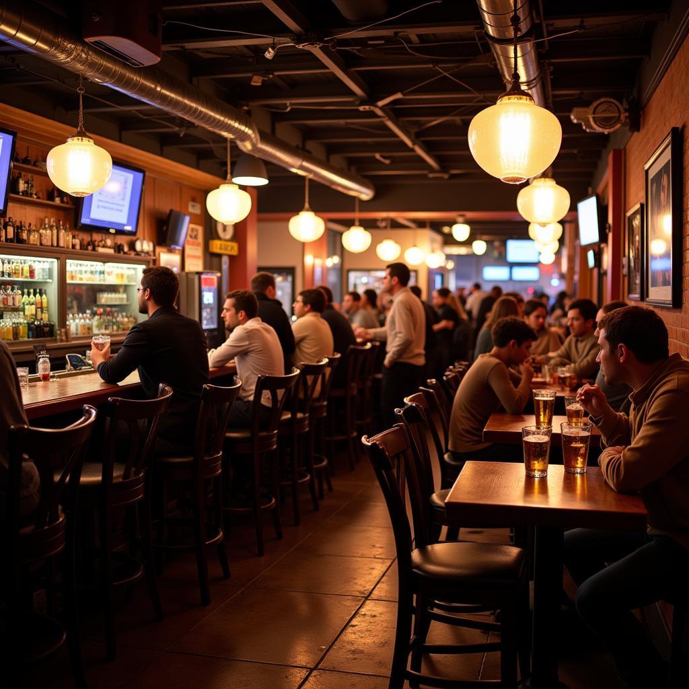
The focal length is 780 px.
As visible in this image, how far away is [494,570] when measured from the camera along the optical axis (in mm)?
2562

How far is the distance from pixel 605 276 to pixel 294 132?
4.10 meters

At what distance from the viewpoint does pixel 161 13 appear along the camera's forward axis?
15.4ft

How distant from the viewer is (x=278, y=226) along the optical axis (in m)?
15.1

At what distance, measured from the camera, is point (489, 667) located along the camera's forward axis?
3072mm

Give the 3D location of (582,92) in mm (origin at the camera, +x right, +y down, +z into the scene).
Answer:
(2191, -2321, 7160)

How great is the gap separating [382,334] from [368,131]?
2523 mm

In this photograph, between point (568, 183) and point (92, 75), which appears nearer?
point (92, 75)

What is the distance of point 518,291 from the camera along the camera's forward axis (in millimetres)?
30656

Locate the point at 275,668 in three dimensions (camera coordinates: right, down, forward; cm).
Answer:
(-27, 126, 303)

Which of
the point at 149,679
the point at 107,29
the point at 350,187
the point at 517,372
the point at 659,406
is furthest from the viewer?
the point at 350,187

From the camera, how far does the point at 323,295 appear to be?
6781 mm

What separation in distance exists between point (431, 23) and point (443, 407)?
2488mm

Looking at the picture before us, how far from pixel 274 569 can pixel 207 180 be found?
7.23 meters

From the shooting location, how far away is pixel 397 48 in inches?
232

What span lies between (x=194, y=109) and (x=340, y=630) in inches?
161

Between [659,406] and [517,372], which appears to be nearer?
[659,406]

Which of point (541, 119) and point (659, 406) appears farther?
point (541, 119)

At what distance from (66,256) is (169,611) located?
451cm

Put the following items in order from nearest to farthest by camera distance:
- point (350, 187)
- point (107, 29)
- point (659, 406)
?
point (659, 406), point (107, 29), point (350, 187)

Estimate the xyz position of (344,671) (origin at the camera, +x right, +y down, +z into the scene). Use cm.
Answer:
(0, 126, 300)

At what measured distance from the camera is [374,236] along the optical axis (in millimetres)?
18250

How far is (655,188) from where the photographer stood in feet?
16.1
